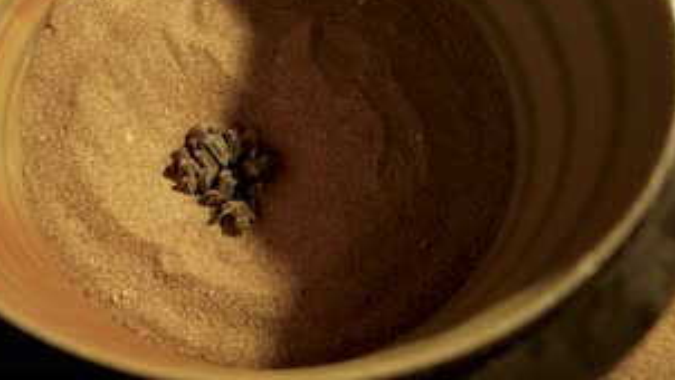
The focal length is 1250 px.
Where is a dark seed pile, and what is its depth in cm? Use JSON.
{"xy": [222, 173], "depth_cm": 34.1}
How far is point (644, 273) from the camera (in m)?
0.26
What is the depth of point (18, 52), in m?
0.35
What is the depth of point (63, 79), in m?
0.36
